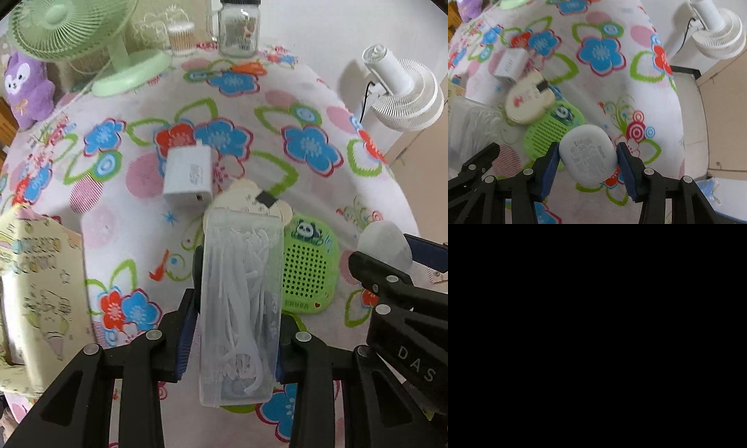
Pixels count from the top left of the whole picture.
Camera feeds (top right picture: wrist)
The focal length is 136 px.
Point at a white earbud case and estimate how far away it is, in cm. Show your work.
Location: (588, 155)
Endpoints: (566, 168), (611, 141)
Size in the image = sqrt((611 - 566)**2 + (168 - 141)**2) = 52 px
Real size ~ 4.3 cm
Depth = focal length * real size / size in the image = 136 * 4.3 / 52 = 11.2 cm
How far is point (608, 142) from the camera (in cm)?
10.7
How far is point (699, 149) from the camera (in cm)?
83.4
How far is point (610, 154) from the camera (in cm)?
10.3
